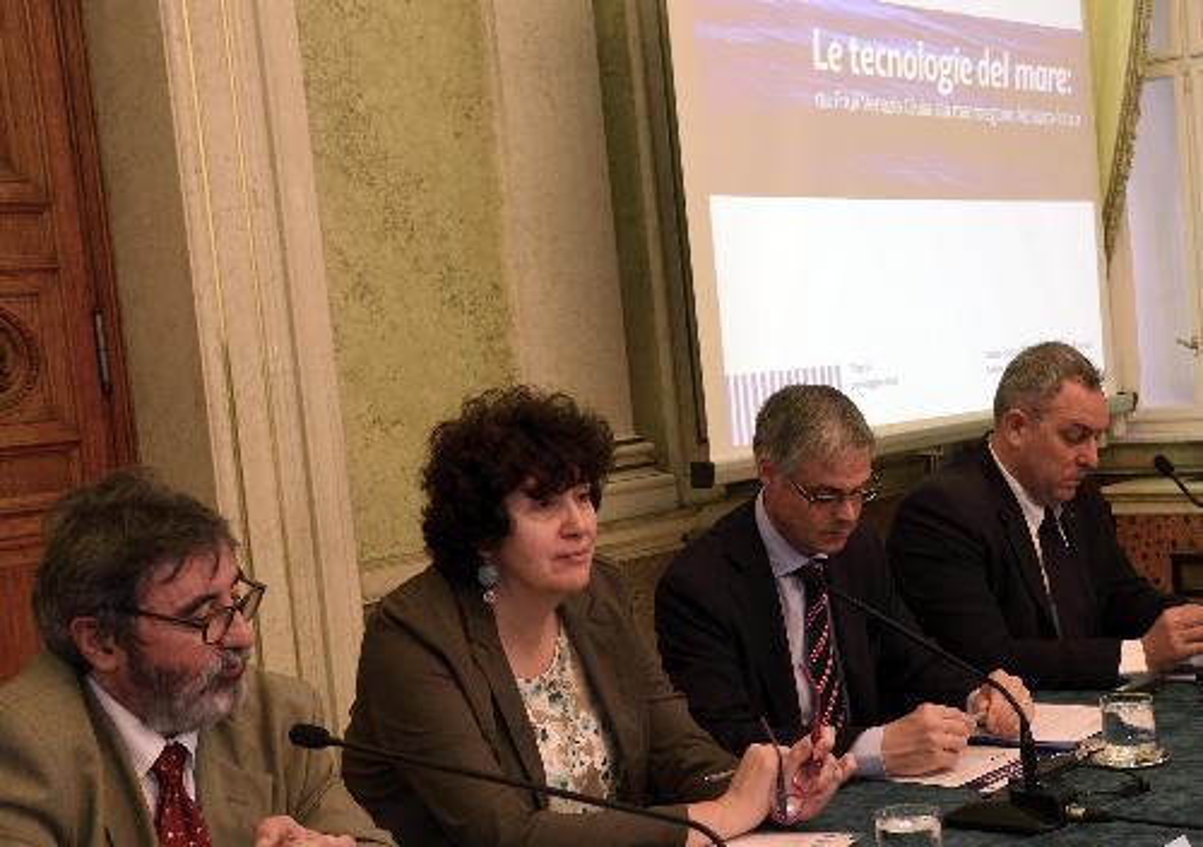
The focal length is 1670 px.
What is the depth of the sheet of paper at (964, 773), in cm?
252.0
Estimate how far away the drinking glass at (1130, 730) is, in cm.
245.1
